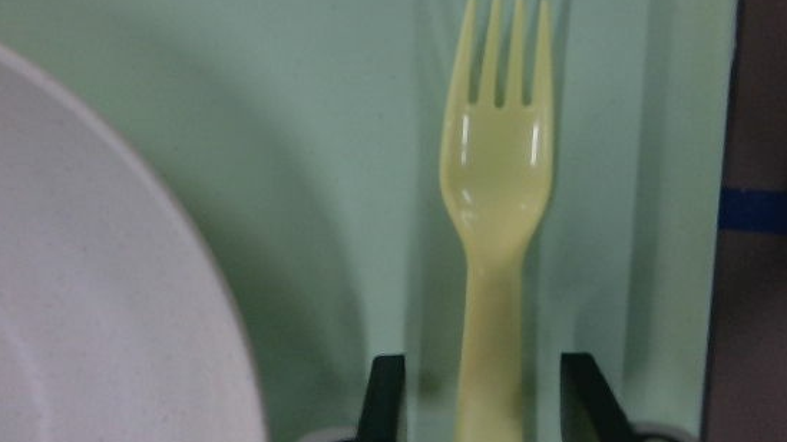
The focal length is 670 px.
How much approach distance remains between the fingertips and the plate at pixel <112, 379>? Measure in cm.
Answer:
Around 0.6 centimetres to go.
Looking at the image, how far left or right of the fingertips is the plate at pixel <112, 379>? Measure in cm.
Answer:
Roughly 9.2 centimetres left.
